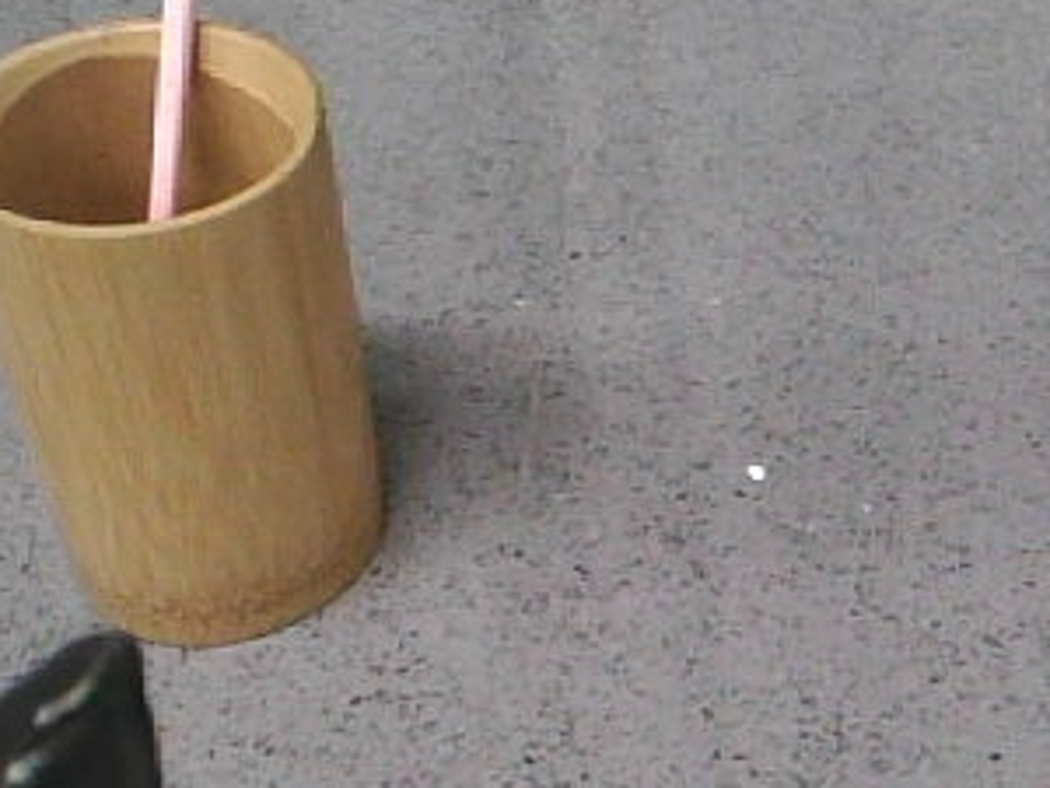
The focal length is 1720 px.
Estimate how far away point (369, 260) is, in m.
0.535
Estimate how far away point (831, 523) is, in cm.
45.5
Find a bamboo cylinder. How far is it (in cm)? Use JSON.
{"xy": [180, 355], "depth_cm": 35.5}
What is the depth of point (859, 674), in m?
0.417
